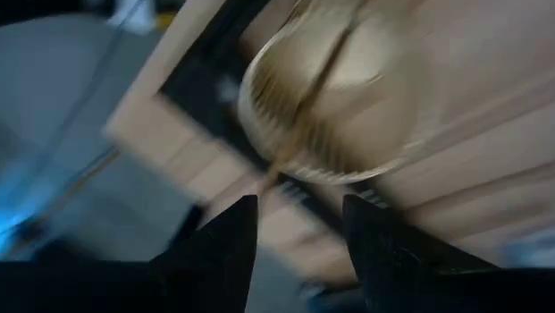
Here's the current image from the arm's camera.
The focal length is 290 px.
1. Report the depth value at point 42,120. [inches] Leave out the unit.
63.6
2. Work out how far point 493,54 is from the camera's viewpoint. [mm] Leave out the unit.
187
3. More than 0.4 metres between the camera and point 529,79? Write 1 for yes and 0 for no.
0
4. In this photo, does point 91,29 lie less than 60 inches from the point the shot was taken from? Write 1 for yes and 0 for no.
1
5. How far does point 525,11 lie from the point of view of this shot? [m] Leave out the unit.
0.169
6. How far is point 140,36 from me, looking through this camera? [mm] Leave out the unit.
1158
